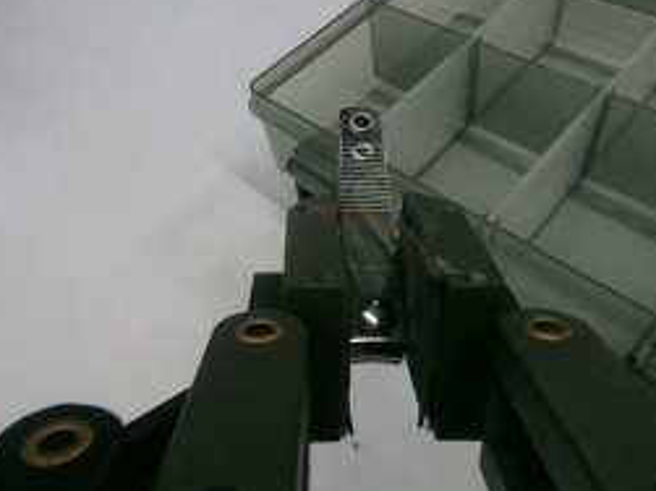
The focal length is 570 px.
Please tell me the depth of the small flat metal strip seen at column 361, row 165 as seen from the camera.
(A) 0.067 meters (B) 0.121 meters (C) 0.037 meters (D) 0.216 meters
B
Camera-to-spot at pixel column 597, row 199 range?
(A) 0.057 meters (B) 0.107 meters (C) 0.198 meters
C
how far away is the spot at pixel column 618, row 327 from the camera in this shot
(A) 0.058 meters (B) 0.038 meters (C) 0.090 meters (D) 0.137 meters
D
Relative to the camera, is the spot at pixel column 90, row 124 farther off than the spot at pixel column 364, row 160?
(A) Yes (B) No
A
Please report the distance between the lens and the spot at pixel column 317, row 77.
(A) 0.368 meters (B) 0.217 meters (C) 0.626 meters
B
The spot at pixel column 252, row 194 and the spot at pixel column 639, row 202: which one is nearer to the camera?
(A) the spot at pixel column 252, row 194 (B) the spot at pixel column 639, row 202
B
